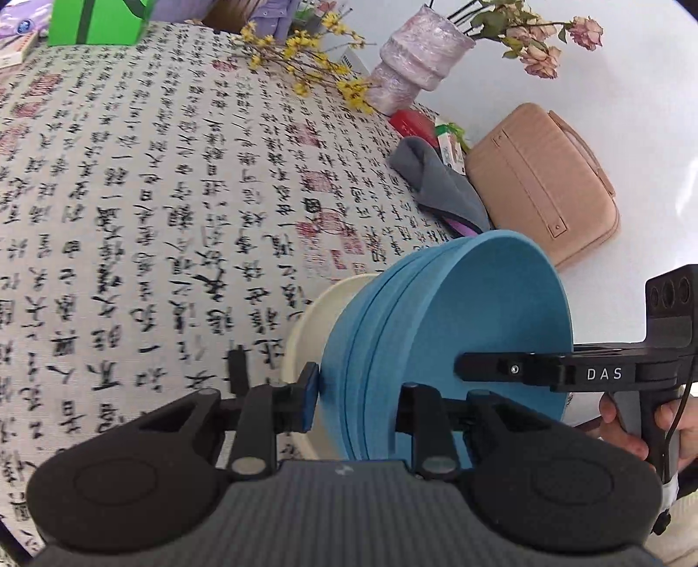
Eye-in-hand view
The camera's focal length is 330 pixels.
Camera-to-point (x=189, y=80) range?
1. 338 millimetres
2. 224 millimetres
3. 99 millimetres
4. 149 millimetres
=> 1
What depth does the camera see point (x=597, y=230) at?
1. 738 millimetres
2. 415 millimetres
=> 2
Need depth of point (x=602, y=277) from the camera.
1. 528 millimetres
2. 829 millimetres
=> 1
Not the pixel distance, the real one: how far is point (x=189, y=80) from point (x=453, y=293)?
1. 426 millimetres
2. 1222 millimetres
3. 722 millimetres
=> 1
Distance from camera to point (x=176, y=209): does it exceed 100 millimetres?
1. No
2. Yes
=> 2
